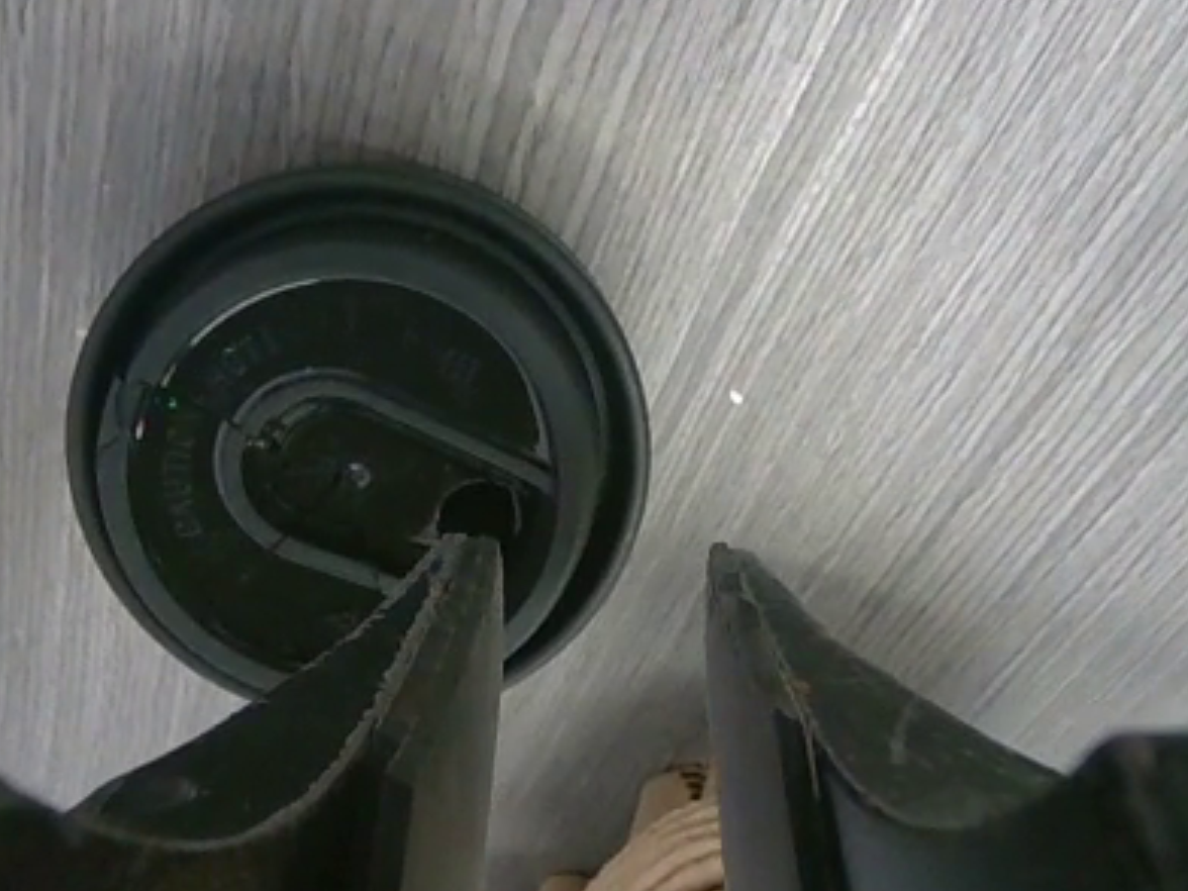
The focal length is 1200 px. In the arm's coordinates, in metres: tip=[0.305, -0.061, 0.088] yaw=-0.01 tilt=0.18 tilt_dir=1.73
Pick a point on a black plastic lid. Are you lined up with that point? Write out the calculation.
Black plastic lid: at (359, 365)
Spot straight below the gripper: (604, 487)
Error right in the picture: about -0.031 m
Error up in the picture: about 0.018 m
Picture right, in the arm's axes = (cos(yaw), sin(yaw)) = (cos(-0.01), sin(-0.01)) = (1.000, -0.010)
Picture up, in the arm's axes = (-sin(yaw), cos(yaw)) = (0.010, 1.000)
Move = error right * picture right + error up * picture up = -0.031 * (1.000, -0.010) + 0.018 * (0.010, 1.000) = (-0.031, 0.018) m
New position = tip + move = (0.305, -0.061) + (-0.031, 0.018) = (0.274, -0.043) m
Length of the move = sqrt((-0.031)^2 + 0.018^2) = 0.036 m
Lined up (within 0.02 m)? 0.036 >= 0.02, so no
